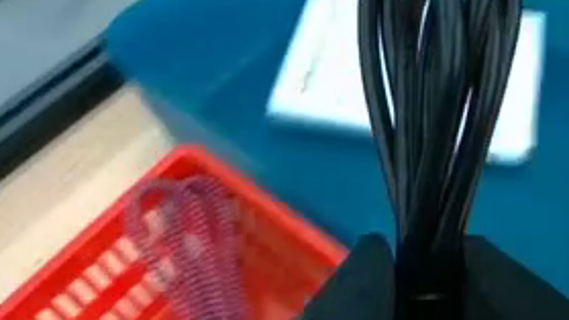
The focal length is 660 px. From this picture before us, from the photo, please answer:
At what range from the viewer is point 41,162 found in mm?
316

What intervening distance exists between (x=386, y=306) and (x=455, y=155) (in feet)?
0.086

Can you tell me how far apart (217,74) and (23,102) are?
0.091 m

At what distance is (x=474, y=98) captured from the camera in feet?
0.301

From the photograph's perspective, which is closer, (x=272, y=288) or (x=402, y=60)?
(x=402, y=60)

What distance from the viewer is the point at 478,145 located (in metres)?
0.093

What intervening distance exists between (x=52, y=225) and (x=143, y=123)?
0.207 ft

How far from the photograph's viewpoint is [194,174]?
0.818 feet

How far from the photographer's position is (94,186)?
30.7 cm

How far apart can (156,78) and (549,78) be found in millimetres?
190

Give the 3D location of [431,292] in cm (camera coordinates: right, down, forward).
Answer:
(2.1, 1.9, 9.3)

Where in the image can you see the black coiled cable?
[443, 23]

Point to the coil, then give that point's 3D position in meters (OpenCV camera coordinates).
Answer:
(423, 268), at (0.020, 0.015, 0.093)

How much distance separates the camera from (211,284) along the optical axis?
0.246 m

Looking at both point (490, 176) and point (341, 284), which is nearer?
point (341, 284)

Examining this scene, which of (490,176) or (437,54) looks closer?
(437,54)

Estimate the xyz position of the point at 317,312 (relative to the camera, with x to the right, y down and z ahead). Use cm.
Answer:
(0.4, 1.8, 7.7)

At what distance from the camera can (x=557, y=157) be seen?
0.294 m

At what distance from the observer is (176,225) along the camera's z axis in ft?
0.816
